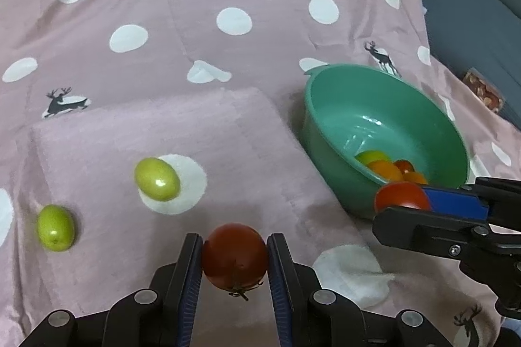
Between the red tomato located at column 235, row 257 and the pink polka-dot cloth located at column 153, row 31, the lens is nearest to the red tomato.
